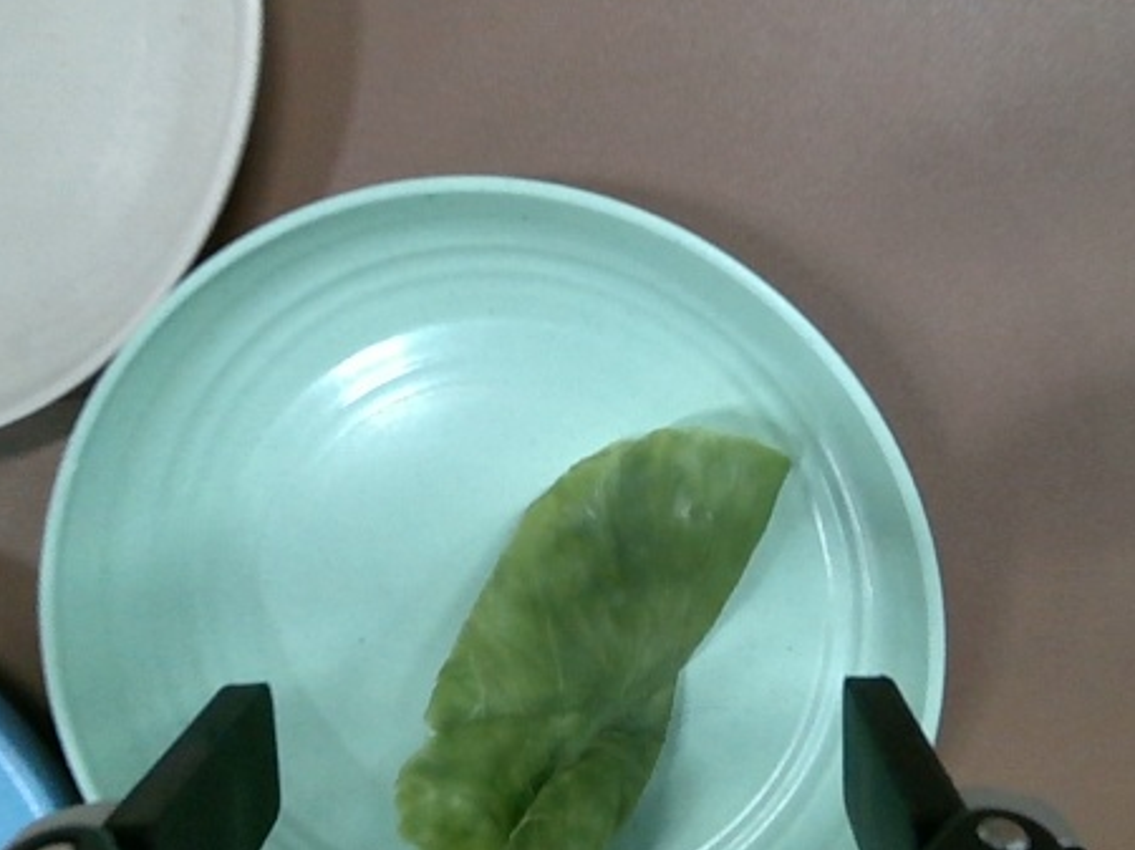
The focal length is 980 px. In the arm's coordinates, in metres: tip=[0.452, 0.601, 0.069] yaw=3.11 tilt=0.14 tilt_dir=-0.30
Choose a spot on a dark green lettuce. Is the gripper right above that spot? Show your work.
Dark green lettuce: at (583, 674)
Going straight down, the gripper lands at: (597, 611)
Error right in the picture ≈ -0.003 m
Error up in the picture ≈ -0.013 m
Picture right, in the arm's axes = (cos(yaw), sin(yaw)) = (cos(3.11), sin(3.11)) = (-1.000, 0.032)
Picture up, in the arm's axes = (-sin(yaw), cos(yaw)) = (-0.032, -1.000)
Move = error right * picture right + error up * picture up = -0.003 * (-1.000, 0.032) + (-0.013) * (-0.032, -1.000) = (0.003, 0.013) m
New position = tip + move = (0.452, 0.601) + (0.003, 0.013) = (0.455, 0.614) m
Length of the move = sqrt(0.003^2 + 0.013^2) = 0.013 m
Lined up (within 0.02 m)? 0.013 < 0.02, so yes
